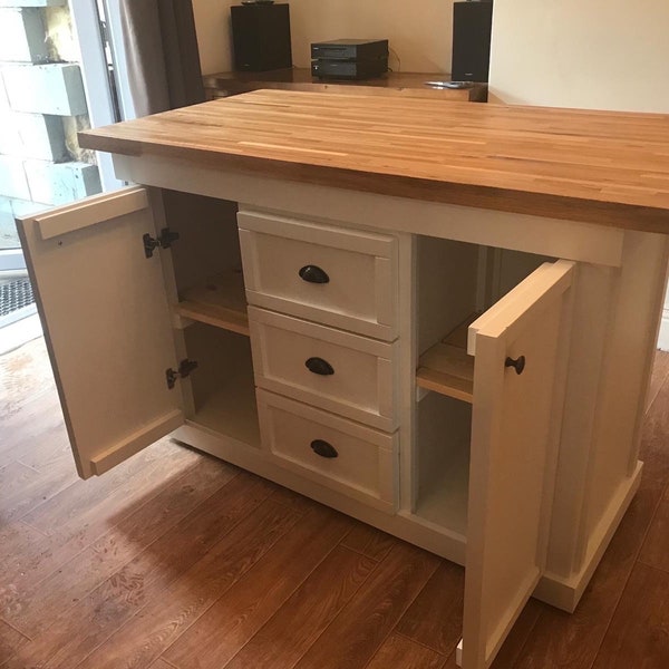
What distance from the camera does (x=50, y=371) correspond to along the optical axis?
7.72ft

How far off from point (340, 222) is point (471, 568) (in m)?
0.63

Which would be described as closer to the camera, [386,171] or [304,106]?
[386,171]

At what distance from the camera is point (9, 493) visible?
5.88ft

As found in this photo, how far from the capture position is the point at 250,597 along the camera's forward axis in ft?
4.79

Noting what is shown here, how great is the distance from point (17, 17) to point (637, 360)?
2.64 meters

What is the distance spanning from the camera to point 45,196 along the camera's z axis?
10.6ft

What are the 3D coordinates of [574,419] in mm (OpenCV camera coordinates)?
(410, 146, 1228)

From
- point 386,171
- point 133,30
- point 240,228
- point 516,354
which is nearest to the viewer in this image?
point 516,354

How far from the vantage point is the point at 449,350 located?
4.75 ft

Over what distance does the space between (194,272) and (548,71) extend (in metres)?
1.19

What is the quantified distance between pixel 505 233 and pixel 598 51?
1.20m

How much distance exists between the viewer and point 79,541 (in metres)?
1.63

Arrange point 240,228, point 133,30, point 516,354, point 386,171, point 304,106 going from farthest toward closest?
point 133,30 → point 304,106 → point 240,228 → point 386,171 → point 516,354

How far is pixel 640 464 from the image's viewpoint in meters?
1.67

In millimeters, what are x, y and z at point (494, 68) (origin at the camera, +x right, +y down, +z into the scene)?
(489, -813, 2197)

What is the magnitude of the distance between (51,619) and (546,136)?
134 centimetres

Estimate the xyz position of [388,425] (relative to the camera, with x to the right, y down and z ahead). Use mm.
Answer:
(107, 179, 1418)

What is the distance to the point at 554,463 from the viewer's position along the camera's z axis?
1273 mm

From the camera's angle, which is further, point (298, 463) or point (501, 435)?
point (298, 463)

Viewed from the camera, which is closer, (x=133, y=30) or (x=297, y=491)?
(x=297, y=491)

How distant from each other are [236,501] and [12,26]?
7.19ft

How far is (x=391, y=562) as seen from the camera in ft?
5.01
